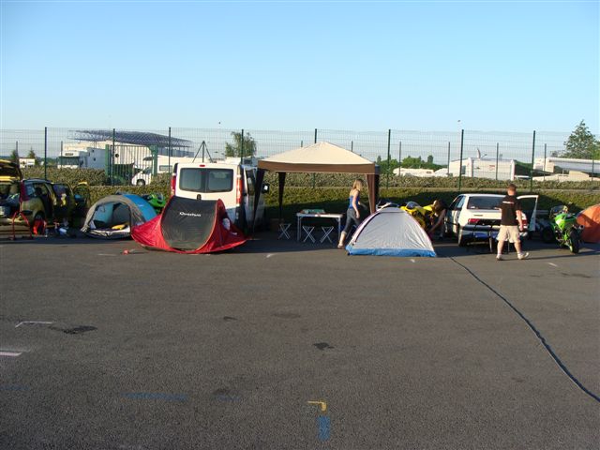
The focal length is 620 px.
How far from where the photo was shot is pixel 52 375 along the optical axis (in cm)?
569

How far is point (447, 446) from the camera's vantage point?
4.43 metres

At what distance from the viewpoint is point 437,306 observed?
8875 millimetres

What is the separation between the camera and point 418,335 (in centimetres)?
731

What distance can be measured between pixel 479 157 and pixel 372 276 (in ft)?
52.2

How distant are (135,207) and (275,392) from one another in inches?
452

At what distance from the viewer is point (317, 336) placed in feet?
23.5

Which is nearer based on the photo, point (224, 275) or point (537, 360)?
point (537, 360)

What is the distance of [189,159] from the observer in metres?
27.1

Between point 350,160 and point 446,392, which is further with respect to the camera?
point 350,160

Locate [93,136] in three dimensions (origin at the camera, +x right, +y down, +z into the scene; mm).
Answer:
(-14278, -6119, 42844)

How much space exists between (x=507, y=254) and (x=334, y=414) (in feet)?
36.5

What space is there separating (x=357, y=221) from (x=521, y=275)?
452 centimetres

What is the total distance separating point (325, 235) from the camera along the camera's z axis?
16.9m

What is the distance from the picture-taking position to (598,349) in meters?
6.92

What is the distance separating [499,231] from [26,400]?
1232 centimetres

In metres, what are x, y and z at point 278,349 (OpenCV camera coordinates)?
(-0.23, 1.33, 6.64)

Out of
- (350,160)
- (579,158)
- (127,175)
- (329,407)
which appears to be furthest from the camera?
(579,158)

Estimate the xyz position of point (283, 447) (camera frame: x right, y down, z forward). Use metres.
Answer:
(-0.12, 1.56, 4.36)

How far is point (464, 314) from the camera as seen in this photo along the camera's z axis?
8.40 meters

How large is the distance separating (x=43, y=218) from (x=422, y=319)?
1259 cm

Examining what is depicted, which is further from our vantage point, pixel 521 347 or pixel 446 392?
pixel 521 347

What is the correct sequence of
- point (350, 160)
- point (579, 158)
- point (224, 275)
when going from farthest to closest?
point (579, 158), point (350, 160), point (224, 275)
